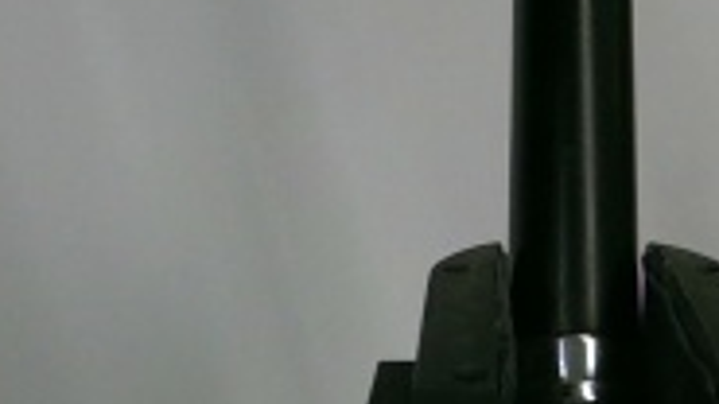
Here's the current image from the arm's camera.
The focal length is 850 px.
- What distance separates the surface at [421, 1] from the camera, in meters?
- Approximately 0.254m.
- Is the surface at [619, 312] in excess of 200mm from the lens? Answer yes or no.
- No.
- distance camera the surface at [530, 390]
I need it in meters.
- Approximately 0.087m.
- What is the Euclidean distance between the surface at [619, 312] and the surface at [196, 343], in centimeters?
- Approximately 14.8cm.
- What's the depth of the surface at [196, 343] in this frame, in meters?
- Approximately 0.218m.
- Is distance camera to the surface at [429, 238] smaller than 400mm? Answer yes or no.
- Yes.
